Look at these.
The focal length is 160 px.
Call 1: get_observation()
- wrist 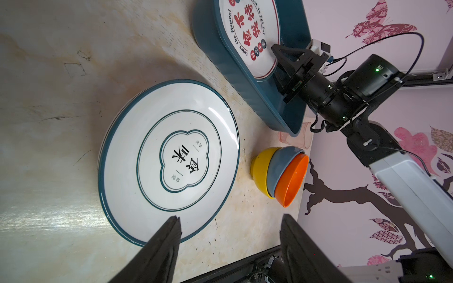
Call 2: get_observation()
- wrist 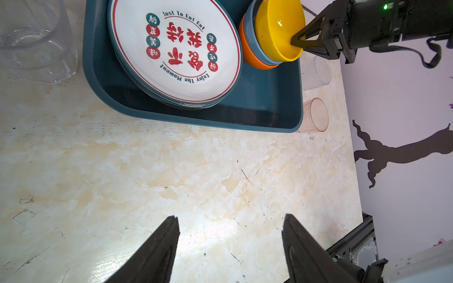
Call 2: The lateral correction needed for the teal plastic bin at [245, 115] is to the right.
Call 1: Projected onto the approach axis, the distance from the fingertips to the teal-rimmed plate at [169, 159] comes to 116 mm.
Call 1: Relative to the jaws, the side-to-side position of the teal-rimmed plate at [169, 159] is 77 mm to the left.
